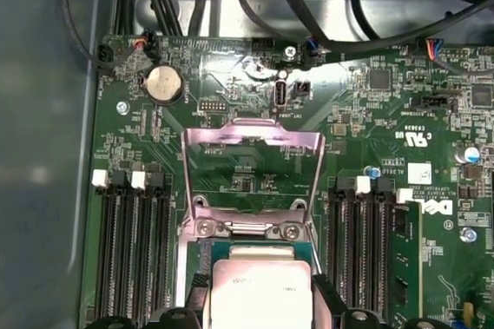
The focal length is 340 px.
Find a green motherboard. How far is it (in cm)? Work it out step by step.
Pixel: (402, 203)
Edge pixels: (94, 181), (493, 182)
Apparent size = sqrt((493 - 94)^2 + (182 - 181)^2) = 399 px
Real size ≈ 21.6 cm
Distance = focal length * real size / apparent size = 340 * 21.6 / 399 = 18.4 cm
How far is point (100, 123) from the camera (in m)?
0.196
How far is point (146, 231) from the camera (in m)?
0.188
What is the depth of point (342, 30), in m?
0.213
